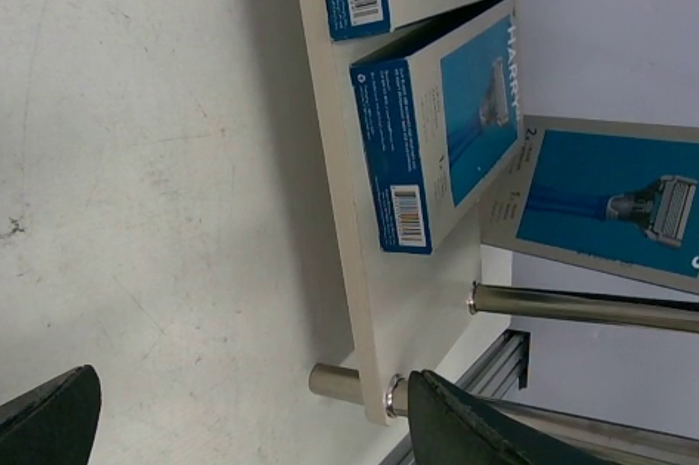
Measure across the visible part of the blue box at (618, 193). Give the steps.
True size ≈ 11.5 cm
Edges: (600, 271), (635, 124)
Size in the image = √((635 − 600)² + (271 − 124)²) = 151 px
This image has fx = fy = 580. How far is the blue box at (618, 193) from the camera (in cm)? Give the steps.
Distance from the camera = focal length × true size ÷ size in the image = 580 × 11.5 ÷ 151 = 44.2 cm
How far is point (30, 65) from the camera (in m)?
0.237
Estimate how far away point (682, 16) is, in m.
0.671
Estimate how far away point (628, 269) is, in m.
0.456
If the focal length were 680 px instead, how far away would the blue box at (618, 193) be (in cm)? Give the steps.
Distance from the camera = focal length × true size ÷ size in the image = 680 × 11.5 ÷ 151 = 51.8 cm
